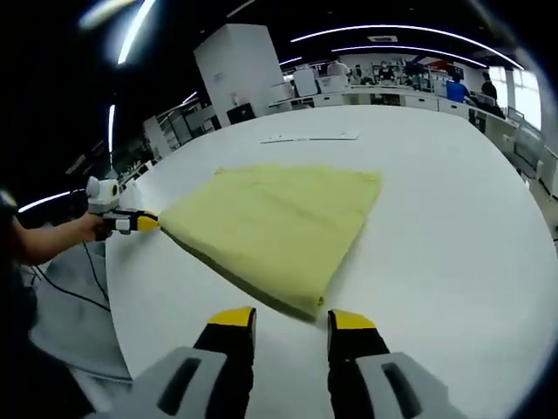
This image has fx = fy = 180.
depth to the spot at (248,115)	2390mm
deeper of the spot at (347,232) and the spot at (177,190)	The spot at (177,190)
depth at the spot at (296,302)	138mm
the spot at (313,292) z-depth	136mm
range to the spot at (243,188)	309mm
